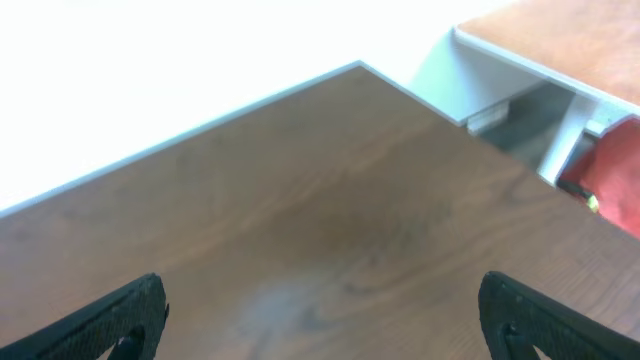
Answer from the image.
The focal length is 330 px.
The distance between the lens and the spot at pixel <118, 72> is 65.8cm.
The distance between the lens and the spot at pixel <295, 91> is 86.6cm.
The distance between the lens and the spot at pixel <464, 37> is 96.8cm.
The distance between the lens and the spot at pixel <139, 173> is 71.7cm.
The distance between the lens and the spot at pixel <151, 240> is 58.7cm.
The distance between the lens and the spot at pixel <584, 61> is 78.8cm.
